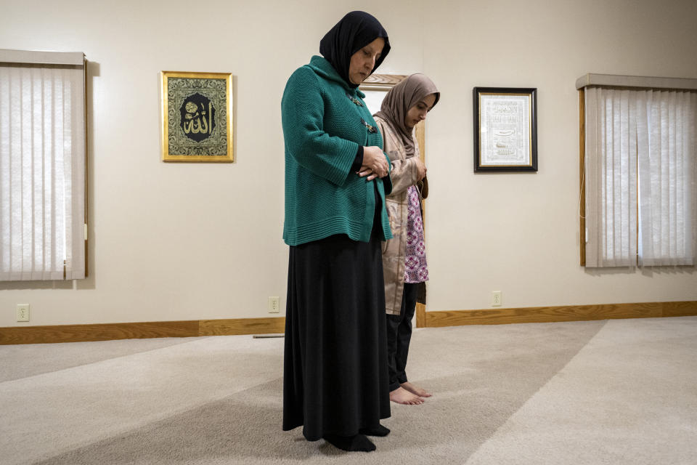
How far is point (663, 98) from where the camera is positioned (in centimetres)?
362

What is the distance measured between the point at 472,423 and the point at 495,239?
81.2 inches

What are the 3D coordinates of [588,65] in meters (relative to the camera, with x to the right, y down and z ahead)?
(1.94, -1.35, 3.59)

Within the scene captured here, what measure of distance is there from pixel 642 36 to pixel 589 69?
57cm

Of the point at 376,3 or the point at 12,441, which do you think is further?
the point at 376,3

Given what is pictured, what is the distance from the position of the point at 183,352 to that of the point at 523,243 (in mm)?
2611

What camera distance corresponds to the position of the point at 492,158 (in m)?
3.45

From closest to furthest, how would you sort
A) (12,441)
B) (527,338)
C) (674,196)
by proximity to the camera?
1. (12,441)
2. (527,338)
3. (674,196)

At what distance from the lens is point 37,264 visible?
2967 mm

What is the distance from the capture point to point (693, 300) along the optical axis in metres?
3.70

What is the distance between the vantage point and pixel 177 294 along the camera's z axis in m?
3.15

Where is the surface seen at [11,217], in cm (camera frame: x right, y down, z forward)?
(-224, -10, 295)

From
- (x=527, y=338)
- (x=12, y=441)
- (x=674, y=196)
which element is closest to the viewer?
(x=12, y=441)

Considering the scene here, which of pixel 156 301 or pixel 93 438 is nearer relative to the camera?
pixel 93 438

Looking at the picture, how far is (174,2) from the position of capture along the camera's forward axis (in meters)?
3.12

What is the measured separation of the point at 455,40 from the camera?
341 cm

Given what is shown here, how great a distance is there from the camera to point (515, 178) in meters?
3.50

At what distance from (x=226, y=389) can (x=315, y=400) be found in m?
0.88

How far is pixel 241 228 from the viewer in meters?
3.20

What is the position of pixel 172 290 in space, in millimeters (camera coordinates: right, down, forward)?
(-1249, 410, 3141)

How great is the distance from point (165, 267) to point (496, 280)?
2.48m

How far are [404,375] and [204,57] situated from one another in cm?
255

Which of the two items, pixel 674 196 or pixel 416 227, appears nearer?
pixel 416 227
